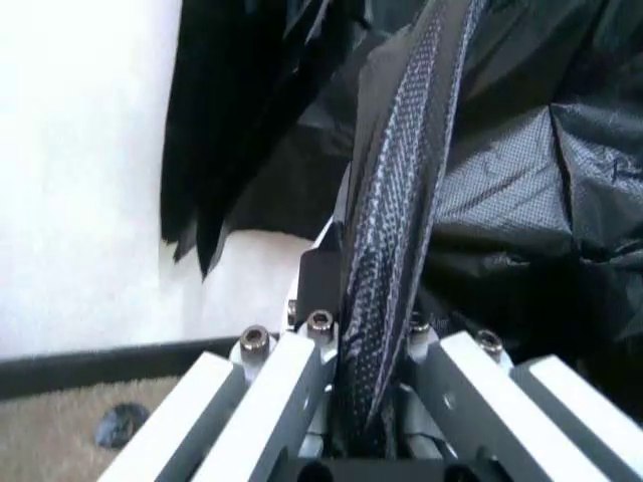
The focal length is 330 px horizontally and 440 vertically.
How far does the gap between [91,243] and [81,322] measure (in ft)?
0.332

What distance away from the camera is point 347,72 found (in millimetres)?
387

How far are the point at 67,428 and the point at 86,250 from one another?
0.185 metres

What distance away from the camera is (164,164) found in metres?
0.334

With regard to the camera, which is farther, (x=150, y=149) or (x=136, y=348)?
(x=136, y=348)

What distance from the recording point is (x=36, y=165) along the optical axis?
335 millimetres

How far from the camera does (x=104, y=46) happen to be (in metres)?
0.318

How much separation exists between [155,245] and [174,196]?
0.130 meters

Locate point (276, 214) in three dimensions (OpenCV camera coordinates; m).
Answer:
(-0.062, -0.031, 0.474)

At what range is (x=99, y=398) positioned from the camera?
46.6 cm

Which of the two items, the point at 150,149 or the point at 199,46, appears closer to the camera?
the point at 199,46

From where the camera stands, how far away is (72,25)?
0.300 meters

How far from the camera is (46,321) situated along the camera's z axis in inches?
16.38

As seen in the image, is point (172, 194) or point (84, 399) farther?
point (84, 399)

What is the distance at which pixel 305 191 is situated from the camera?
0.457m

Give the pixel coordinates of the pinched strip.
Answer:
(387, 260)

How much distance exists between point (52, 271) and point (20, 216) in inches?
2.46

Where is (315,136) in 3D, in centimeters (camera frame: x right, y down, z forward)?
(-0.5, -10.2, 41.7)
